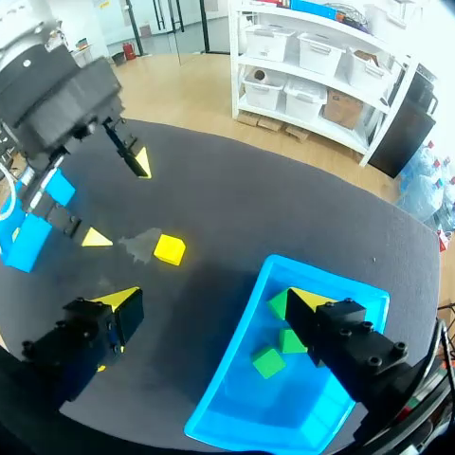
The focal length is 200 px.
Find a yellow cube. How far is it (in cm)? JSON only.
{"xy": [170, 248], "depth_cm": 25.2}
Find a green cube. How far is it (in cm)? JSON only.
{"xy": [268, 362], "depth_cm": 17.8}
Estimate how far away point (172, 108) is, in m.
1.61
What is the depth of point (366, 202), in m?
0.30
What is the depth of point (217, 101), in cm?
161.5
